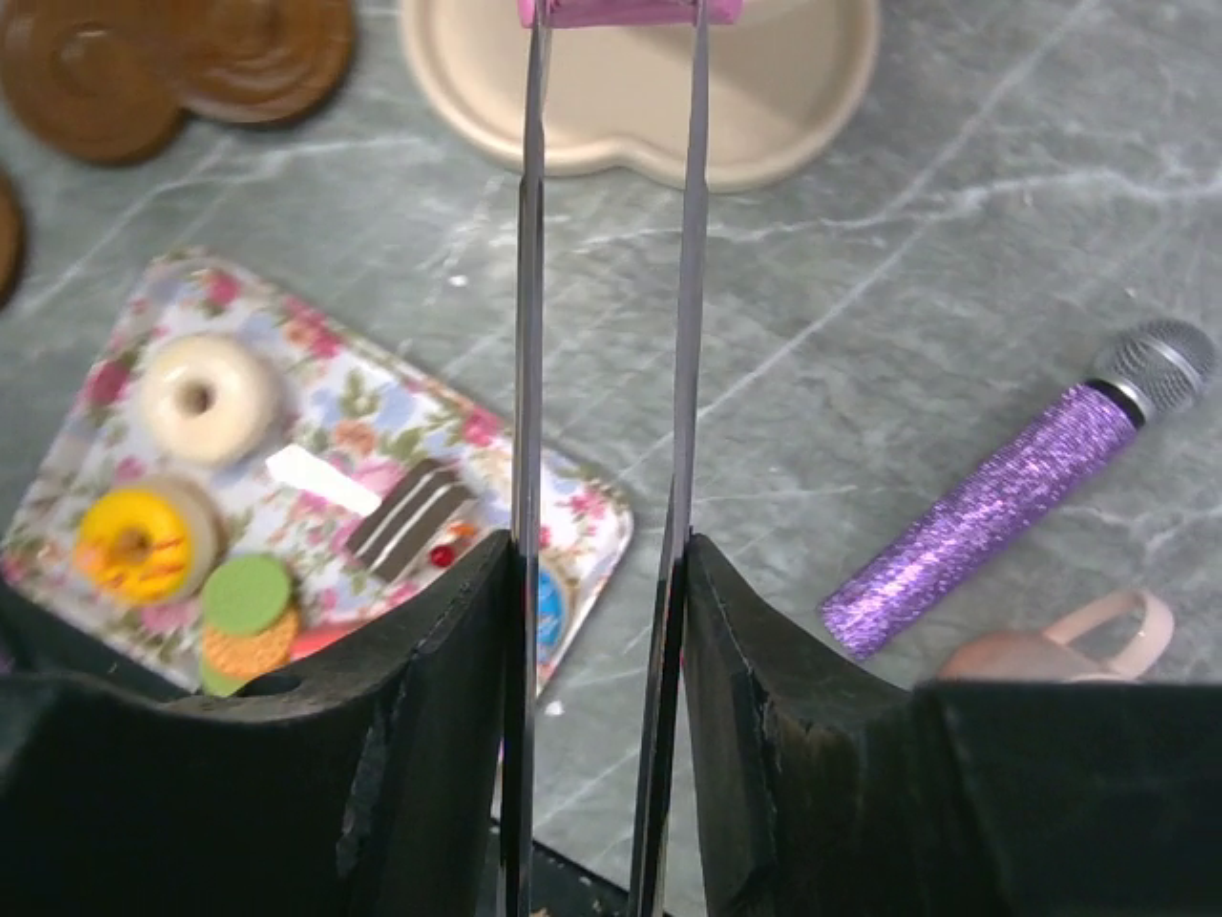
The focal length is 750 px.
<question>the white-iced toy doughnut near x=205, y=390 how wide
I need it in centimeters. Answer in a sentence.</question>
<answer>The white-iced toy doughnut near x=205, y=390 measures 6.8 centimeters across.</answer>
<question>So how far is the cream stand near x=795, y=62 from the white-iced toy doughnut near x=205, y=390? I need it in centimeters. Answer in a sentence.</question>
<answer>The Euclidean distance from the cream stand near x=795, y=62 to the white-iced toy doughnut near x=205, y=390 measures 35.7 centimeters.</answer>
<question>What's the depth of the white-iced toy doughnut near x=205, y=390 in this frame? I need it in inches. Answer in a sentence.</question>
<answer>From the viewpoint of this photo, the white-iced toy doughnut near x=205, y=390 is 15.4 inches away.</answer>
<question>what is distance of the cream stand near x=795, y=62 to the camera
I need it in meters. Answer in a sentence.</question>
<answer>The cream stand near x=795, y=62 appears at a camera distance of 0.397 meters.</answer>
